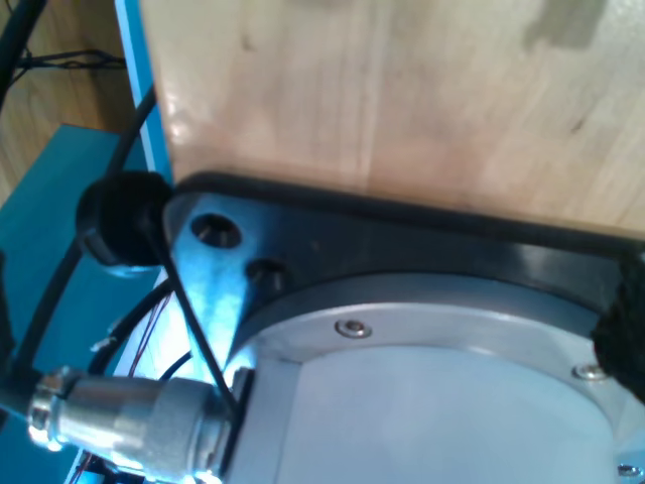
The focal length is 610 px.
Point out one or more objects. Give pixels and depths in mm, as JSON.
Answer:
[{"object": "metal connector", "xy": [132, 413], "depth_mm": 149}]

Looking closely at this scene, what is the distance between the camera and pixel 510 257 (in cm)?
13.2

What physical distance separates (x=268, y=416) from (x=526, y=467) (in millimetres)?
57

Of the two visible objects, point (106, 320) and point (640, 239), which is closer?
point (640, 239)

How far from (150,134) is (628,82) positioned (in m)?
1.002

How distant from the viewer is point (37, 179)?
4.270ft

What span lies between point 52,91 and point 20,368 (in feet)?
4.263

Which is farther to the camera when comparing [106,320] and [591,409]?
[106,320]

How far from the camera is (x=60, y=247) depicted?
118.9 centimetres

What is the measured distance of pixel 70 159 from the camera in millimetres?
1336

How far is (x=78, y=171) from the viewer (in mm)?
1314

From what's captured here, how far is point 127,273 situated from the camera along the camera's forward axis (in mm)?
156

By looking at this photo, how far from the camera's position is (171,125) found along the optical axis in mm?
129

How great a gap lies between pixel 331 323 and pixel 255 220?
29 mm

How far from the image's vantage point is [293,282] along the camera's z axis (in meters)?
0.146

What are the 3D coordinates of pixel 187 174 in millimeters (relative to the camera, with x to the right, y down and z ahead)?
(-30, -16, 139)

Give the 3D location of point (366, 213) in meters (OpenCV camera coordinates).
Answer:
(0.010, -0.007, 0.133)
